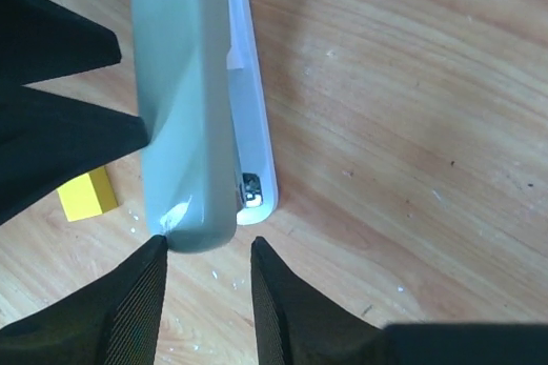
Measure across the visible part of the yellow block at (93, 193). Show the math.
True size: about 2.8 cm
Edges: (62, 206), (111, 186)
Size in the image = sqrt((111 - 62)^2 + (206 - 186)^2) = 53 px
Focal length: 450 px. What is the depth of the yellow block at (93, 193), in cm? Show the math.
Distance from the camera = focal length * true size / size in the image = 450 * 2.8 / 53 = 23.8 cm
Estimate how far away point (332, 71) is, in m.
0.167
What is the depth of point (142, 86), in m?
0.150
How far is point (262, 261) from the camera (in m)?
0.117
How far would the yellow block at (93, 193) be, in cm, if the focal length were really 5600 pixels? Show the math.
Distance from the camera = focal length * true size / size in the image = 5600 * 2.8 / 53 = 295.8 cm
